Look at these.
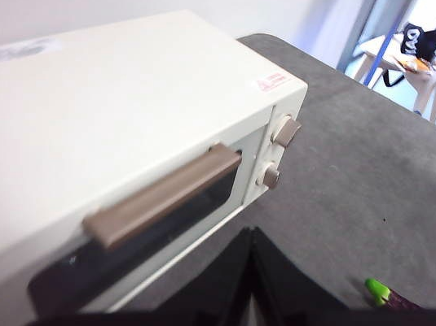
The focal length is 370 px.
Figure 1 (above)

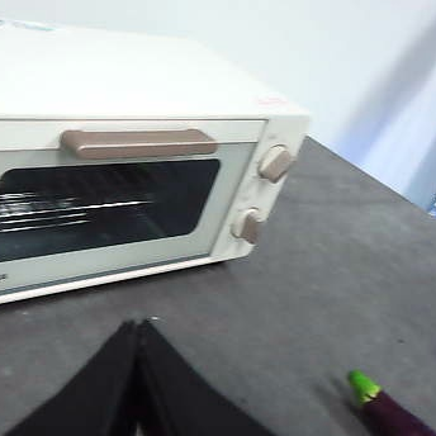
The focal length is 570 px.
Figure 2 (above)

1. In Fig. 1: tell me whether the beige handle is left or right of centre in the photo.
left
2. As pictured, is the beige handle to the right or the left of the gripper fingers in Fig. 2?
left
